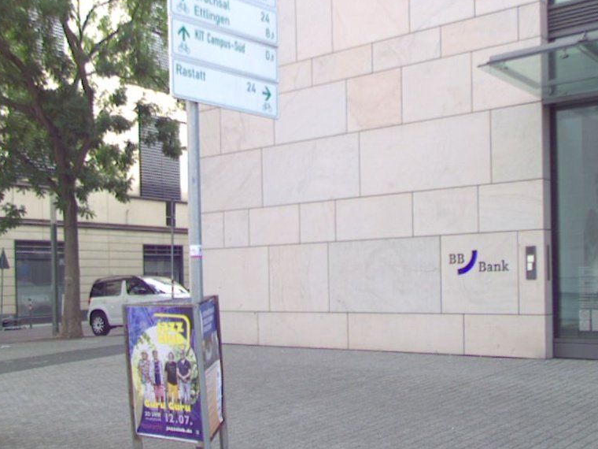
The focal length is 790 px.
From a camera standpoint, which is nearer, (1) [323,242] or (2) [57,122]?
(1) [323,242]

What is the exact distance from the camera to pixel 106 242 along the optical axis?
35.9 metres

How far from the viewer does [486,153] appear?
36.8ft

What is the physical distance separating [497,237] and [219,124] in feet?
18.5

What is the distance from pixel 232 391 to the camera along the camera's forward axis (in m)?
5.53

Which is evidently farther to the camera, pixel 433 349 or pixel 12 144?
pixel 12 144

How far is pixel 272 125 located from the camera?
13542 mm

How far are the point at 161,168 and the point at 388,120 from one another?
2867cm

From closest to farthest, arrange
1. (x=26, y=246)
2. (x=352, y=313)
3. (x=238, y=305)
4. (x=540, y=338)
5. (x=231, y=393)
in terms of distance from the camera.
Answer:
(x=231, y=393) → (x=540, y=338) → (x=352, y=313) → (x=238, y=305) → (x=26, y=246)

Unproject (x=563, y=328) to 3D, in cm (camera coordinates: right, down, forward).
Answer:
(357, 138, 1082)

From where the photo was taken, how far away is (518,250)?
10.9m

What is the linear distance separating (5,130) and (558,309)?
43.7 feet

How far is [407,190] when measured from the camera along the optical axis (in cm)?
1194

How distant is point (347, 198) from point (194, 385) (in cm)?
807

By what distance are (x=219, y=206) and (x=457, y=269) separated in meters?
4.78

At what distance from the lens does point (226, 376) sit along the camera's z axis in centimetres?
525

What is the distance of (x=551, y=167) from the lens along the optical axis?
428 inches

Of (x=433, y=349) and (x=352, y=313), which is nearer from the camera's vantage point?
(x=433, y=349)

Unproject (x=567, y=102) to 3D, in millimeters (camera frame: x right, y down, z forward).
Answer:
(3522, -1533, 10762)

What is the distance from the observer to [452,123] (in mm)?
11538

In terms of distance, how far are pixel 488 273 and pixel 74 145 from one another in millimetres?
10551

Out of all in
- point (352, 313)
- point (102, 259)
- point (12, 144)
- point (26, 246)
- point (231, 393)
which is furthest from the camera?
point (102, 259)

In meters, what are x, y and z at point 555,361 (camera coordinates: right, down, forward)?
(3.34, 1.75, 10.39)
